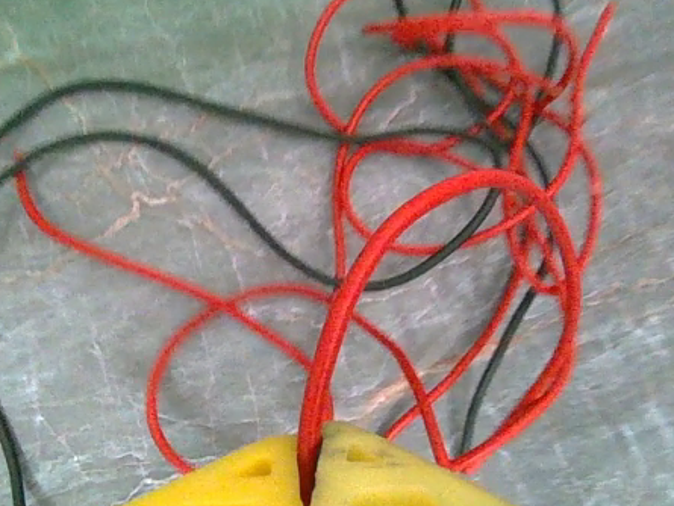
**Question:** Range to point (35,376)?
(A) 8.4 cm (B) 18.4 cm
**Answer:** B

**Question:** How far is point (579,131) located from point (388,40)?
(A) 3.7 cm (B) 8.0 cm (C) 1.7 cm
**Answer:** B

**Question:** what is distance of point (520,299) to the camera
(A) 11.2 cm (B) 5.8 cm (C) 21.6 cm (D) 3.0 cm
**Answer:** C

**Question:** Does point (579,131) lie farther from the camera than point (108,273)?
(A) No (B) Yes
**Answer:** B

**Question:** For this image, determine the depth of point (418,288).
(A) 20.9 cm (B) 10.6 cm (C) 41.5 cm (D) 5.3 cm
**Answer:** A

